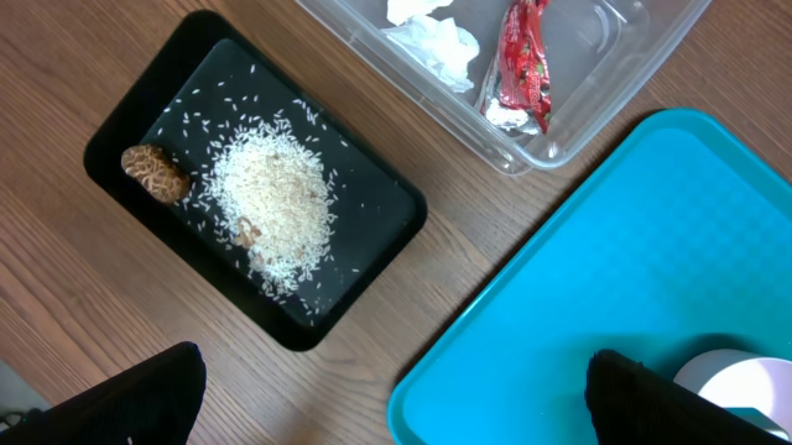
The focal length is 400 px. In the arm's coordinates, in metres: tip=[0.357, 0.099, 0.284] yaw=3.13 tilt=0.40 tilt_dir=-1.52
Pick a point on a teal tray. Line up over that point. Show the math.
Teal tray: at (647, 277)
Going straight down, the gripper lands at: (404, 241)
Gap right in the image: about 0.230 m
Gap up in the image: about -0.030 m
Image right, in the arm's axes = (cos(yaw), sin(yaw)) = (cos(3.13), sin(3.13)) = (-1.000, 0.012)
Image up, in the arm's axes = (-sin(yaw), cos(yaw)) = (-0.012, -1.000)
Move = gap right * image right + gap up * image up = 0.230 * (-1.000, 0.012) + (-0.030) * (-0.012, -1.000) = (-0.230, 0.033) m
New position = tip + move = (0.357, 0.099) + (-0.230, 0.033) = (0.127, 0.132) m
Length of the move = sqrt((-0.230)^2 + 0.033^2) = 0.232 m
Lined up before the move (within 0.02 m)? 0.232 >= 0.02, so no
